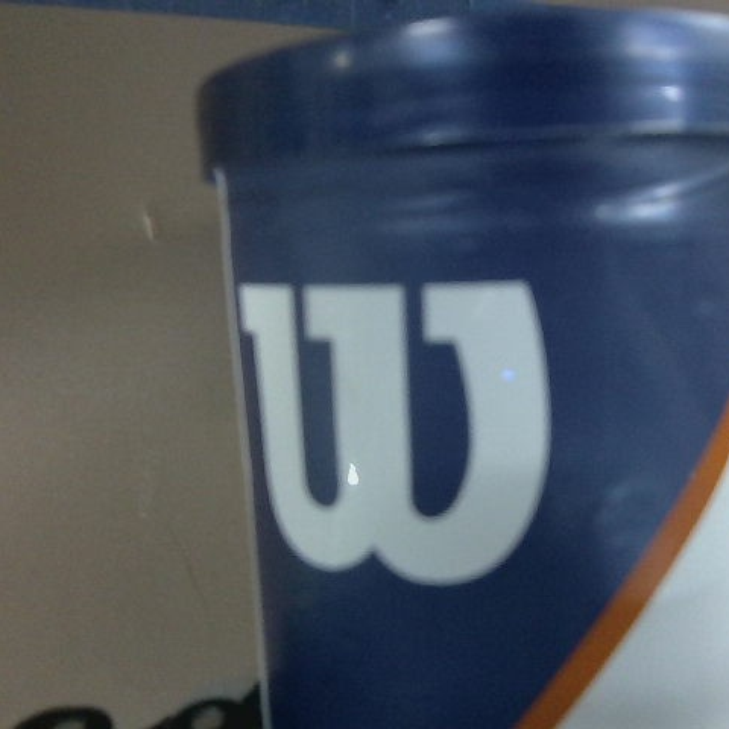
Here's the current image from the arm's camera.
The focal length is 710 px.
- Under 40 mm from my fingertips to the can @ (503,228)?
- no
